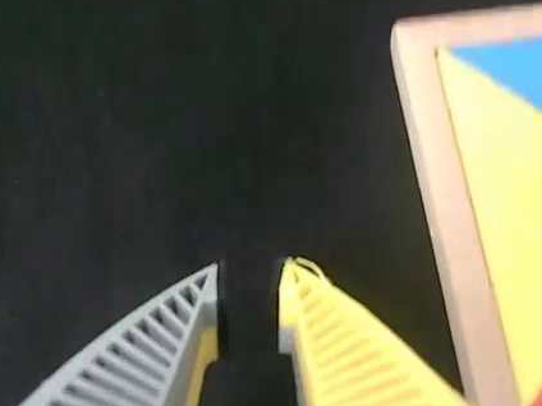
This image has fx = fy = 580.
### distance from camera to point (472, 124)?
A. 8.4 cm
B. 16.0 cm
B

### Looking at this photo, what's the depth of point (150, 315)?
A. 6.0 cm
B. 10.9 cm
B

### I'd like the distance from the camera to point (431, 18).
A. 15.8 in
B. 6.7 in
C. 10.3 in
B

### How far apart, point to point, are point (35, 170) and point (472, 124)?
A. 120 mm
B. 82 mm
A

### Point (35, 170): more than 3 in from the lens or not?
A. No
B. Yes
B

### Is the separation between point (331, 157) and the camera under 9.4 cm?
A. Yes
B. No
B

